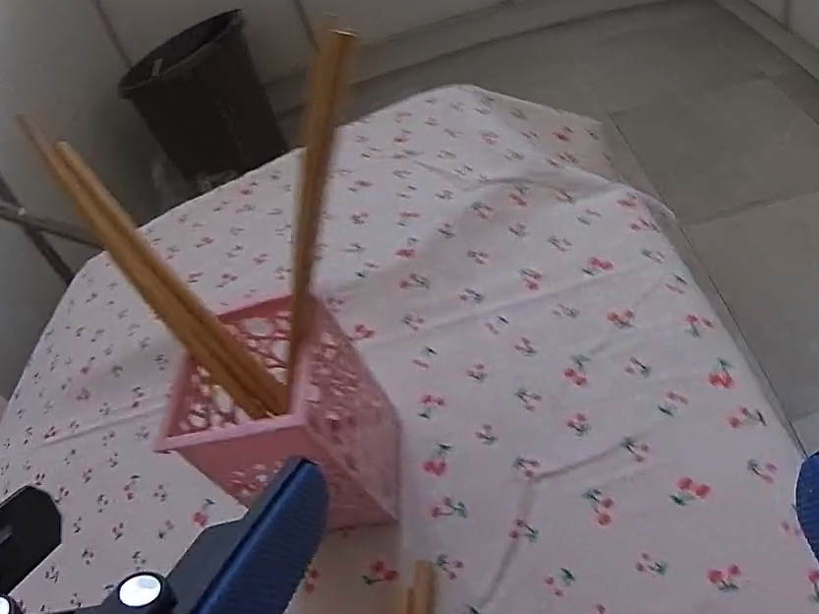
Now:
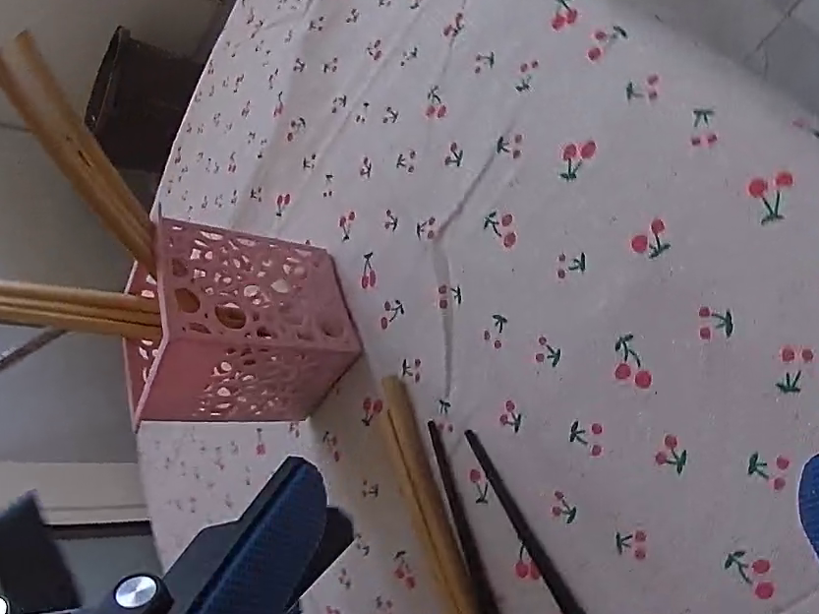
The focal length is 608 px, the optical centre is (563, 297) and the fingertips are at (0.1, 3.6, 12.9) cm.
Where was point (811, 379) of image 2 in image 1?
out of view
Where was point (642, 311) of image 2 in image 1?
out of view
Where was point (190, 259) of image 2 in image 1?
[329, 354]
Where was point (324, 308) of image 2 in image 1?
[386, 461]
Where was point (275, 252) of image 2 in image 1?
[370, 385]
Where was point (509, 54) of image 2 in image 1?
[664, 377]
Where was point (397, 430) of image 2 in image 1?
[414, 610]
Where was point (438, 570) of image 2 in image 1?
out of view
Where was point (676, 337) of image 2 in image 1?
out of view
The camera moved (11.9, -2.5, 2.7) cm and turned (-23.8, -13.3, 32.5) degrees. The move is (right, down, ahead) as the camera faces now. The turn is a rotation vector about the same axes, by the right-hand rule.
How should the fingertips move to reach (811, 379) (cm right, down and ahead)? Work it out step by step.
Match in image 1: out of view, so can't triangulate
Depth by eye ~ 16.2 cm
Right of the camera ~ 7.1 cm
Down from the camera ~ 2.3 cm
Offset = (right, down, depth) - fingertips = (7.1, 2.3, 16.2) - (0.1, 3.6, 12.9) = (7.0, -1.3, 3.3) cm
Between the fingers? no
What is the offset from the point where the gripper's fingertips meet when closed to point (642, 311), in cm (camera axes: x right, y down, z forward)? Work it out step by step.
Match in image 1: out of view, so can't triangulate
Depth by eye ~ 19.7 cm
Right of the camera = (x - centre x) * depth / focal length = (642 - 563) * 19.7 / 608 = 2.6 cm
Down from the camera = (y - centre y) * depth / focal length = (311 - 297) * 19.7 / 608 = 0.5 cm
Offset = (right, down, depth) - fingertips = (2.6, 0.5, 19.7) - (0.1, 3.6, 12.9) = (2.5, -3.1, 6.8) cm
Between the fingers? no
